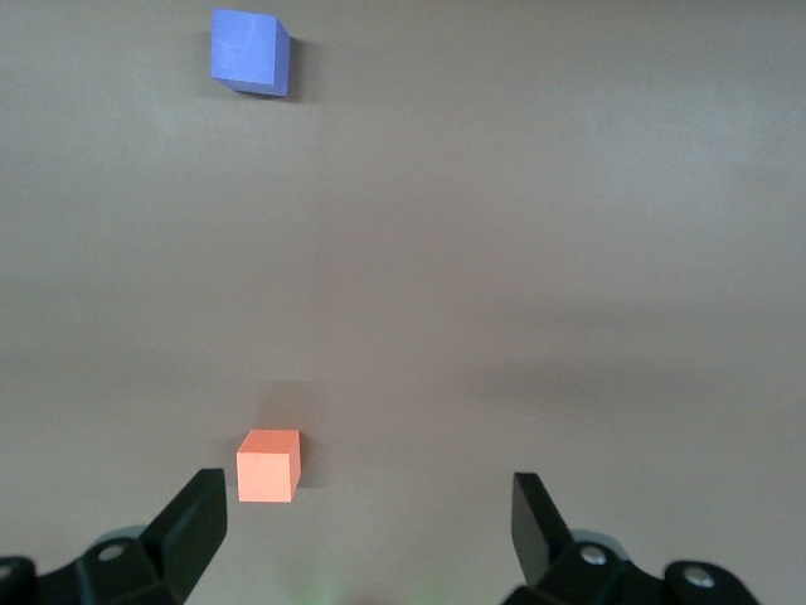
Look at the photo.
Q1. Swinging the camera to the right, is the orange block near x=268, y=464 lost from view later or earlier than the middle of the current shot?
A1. earlier

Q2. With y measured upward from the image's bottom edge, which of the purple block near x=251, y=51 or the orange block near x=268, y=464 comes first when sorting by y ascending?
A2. the orange block

